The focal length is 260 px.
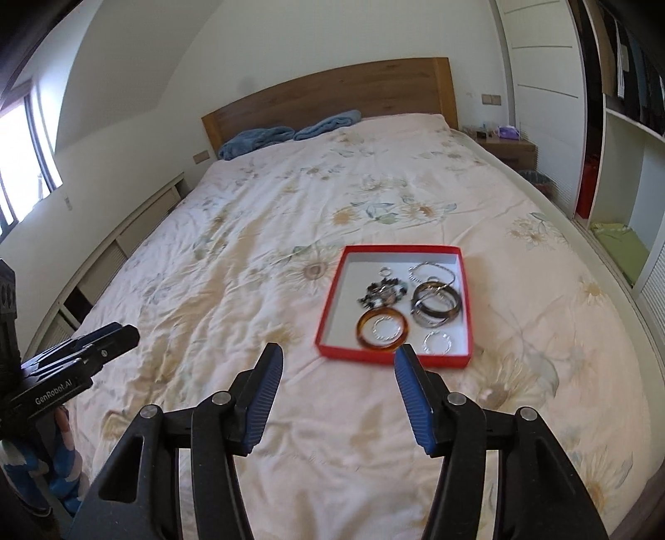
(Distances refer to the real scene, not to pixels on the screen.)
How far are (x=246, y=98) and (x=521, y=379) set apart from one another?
2.107 metres

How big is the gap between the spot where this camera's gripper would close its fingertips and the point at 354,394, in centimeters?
20.7

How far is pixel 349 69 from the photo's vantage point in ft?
4.174

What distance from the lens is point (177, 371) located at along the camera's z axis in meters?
0.393

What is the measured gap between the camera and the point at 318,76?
4.325 ft

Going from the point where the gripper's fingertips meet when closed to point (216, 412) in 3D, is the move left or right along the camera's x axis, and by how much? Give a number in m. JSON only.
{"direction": "left", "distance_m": 0.040}

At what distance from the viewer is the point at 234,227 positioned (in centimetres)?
76.4

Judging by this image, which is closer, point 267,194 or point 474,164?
point 474,164

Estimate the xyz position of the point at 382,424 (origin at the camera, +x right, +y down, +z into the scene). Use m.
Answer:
(0.052, 0.167, 0.269)

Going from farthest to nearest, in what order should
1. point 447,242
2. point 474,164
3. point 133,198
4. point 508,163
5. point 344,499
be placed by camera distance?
point 133,198 > point 508,163 > point 474,164 > point 447,242 > point 344,499

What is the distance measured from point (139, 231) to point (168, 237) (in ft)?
3.117

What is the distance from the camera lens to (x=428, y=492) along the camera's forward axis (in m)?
0.181

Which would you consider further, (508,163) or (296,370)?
(508,163)

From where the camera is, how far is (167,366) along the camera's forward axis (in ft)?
1.328

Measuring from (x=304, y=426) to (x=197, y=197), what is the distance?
1375 millimetres

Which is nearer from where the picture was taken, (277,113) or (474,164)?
(474,164)

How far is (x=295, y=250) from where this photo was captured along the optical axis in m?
0.568

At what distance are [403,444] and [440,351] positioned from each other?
137 mm

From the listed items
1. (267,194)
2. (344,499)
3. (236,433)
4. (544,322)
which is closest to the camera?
(236,433)

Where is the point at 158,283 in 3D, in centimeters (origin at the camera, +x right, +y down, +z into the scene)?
(-55.9, -0.1, 65.2)

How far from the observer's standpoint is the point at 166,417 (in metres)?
0.065

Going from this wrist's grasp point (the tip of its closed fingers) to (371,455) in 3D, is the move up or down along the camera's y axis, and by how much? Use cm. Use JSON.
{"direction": "down", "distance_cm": 15.8}

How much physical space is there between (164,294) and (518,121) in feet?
7.450

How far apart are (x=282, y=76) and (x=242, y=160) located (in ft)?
2.414

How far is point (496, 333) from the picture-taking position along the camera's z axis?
30.6 cm

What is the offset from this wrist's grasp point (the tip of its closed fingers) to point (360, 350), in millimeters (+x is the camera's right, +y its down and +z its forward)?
(26, 48, 184)

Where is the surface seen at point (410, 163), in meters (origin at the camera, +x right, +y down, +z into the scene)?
(0.261, -0.438, 0.842)
